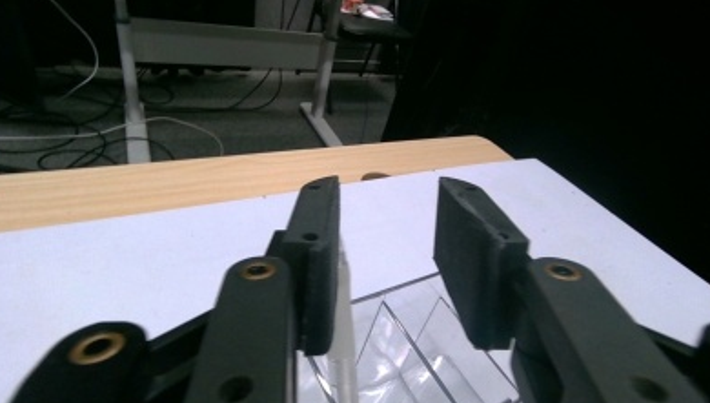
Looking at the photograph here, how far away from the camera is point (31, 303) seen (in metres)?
0.234

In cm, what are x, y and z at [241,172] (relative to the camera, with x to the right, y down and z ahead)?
(-11.6, -3.0, 40.7)

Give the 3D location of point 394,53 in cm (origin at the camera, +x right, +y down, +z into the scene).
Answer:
(22.3, -83.5, 223.6)

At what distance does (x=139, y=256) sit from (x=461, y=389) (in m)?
0.234

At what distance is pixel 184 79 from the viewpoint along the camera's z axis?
1.839 m

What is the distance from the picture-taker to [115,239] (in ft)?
0.931

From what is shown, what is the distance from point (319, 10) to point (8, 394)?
1.928m

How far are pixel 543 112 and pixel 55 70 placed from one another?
1845mm

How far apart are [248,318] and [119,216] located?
0.321 m

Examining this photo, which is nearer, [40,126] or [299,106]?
[40,126]

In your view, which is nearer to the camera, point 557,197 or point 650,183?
point 557,197

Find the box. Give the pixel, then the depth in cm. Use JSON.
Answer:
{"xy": [414, 352], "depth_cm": 25.4}

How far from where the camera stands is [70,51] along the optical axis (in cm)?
157.5

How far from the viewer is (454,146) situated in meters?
0.551

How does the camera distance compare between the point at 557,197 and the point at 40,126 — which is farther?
the point at 40,126

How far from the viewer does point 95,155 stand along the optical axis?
1304 millimetres

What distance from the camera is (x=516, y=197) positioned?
0.437 metres

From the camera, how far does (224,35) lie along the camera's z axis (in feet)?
4.643
